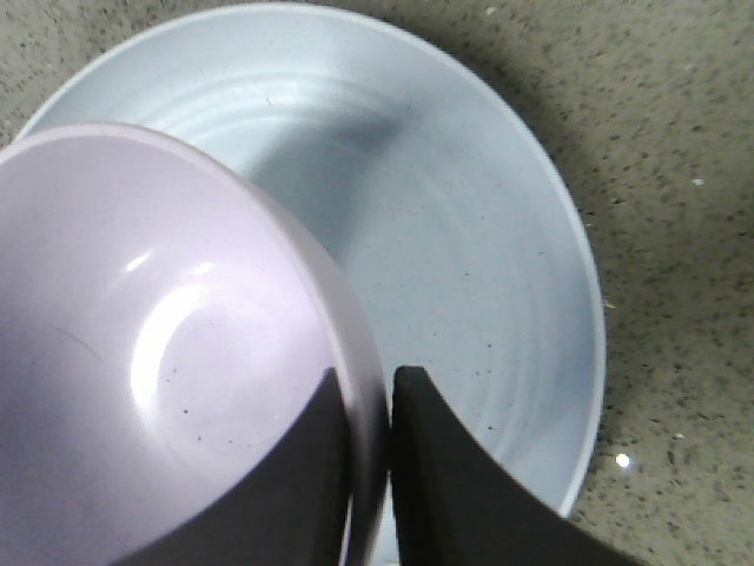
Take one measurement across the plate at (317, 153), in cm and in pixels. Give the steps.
Real size ≈ 18.6 cm
Edge pixels: (148, 34), (604, 354)
Size in the image = √((604 − 148)² + (354 − 34)²) = 557 px
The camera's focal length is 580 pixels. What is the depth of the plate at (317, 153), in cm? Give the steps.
Depth = focal length × real size / size in the image = 580 × 18.6 / 557 = 19.4 cm
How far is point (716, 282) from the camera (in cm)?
19.7
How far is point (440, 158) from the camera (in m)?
0.198
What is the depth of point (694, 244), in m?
0.199
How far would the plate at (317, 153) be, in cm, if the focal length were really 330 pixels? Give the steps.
Depth = focal length × real size / size in the image = 330 × 18.6 / 557 = 11.0 cm
